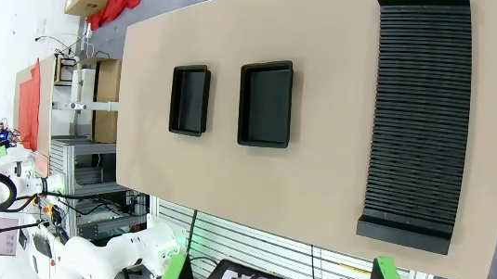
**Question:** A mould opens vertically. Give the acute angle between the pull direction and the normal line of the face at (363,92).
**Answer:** 0 deg

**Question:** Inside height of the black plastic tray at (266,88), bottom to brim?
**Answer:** 1.2 inches

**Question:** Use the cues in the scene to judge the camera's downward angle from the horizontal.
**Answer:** 52 deg

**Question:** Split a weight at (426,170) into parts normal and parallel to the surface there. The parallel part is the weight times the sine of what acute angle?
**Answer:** 1 deg

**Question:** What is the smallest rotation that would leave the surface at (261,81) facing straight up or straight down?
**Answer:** 4 deg

